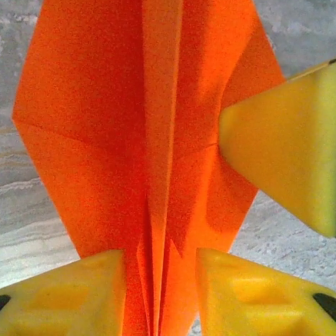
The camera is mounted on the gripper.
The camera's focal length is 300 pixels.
The gripper's remaining advance to be level with the paper plane at (97, 121) is 2.9 centimetres.
In the plane at right angles to the fingers, the tool must move to align with the paper plane at (97, 121) by 2.1 centimetres to the left and 3.6 centimetres up.
